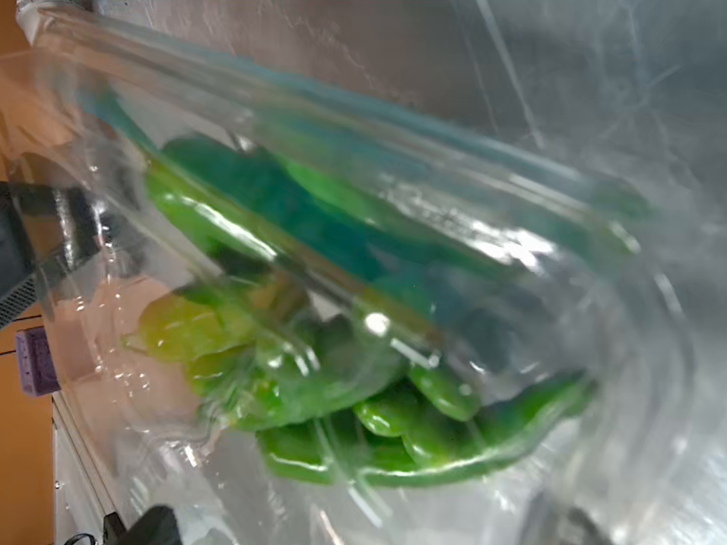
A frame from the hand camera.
### Which one is closer to the lens, the surface at <706, 381> or the surface at <76, 524>, in this image?
surface at <706, 381>

### Estimate the distance between the camera and the surface at <684, 36>. [cm] Digits only.
11.6

### Work out how far the surface at <668, 27> is from the camera's viewpoint. [cm] Digits only.
11.8

